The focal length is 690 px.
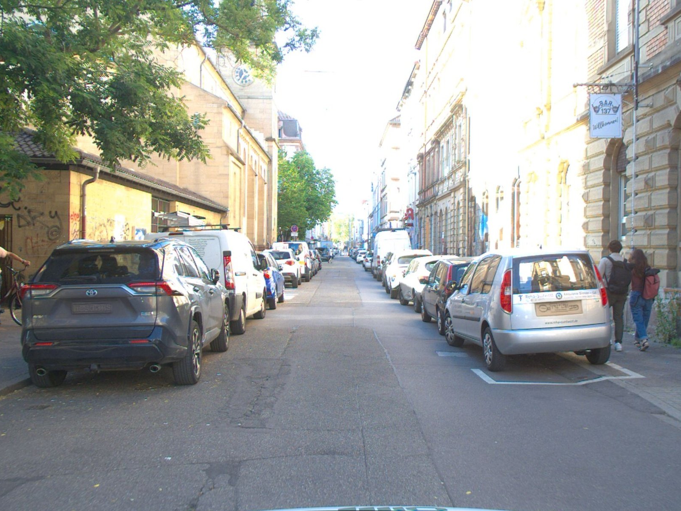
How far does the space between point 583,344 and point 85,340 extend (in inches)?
239

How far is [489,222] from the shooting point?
94.6ft

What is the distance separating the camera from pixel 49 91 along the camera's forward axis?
28.4 ft

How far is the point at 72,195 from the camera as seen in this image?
16.4 m

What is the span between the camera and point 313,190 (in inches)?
3102

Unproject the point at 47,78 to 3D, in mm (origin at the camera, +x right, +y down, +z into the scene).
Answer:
(-3719, -2137, 8806)

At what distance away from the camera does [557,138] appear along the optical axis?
61.1 ft

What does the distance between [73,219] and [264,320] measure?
516cm

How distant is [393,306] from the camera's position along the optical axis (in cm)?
2098

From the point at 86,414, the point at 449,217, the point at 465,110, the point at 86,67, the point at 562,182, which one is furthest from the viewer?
the point at 449,217

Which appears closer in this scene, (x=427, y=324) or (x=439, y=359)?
(x=439, y=359)

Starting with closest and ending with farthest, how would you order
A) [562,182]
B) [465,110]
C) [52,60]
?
[52,60], [562,182], [465,110]

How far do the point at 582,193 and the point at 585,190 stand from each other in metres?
0.23

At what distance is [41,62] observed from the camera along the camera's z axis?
335 inches

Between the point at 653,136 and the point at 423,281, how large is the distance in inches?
222

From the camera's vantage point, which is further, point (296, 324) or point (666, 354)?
point (296, 324)

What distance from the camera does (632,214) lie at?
1390cm

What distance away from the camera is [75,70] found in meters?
9.71

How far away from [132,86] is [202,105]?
28.8 m

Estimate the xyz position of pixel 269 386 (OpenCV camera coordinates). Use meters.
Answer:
(-0.83, 1.47, 8.10)

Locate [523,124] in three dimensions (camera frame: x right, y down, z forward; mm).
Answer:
(5762, -3916, 21489)

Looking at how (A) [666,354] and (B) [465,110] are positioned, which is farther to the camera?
(B) [465,110]

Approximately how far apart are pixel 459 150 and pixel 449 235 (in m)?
5.23
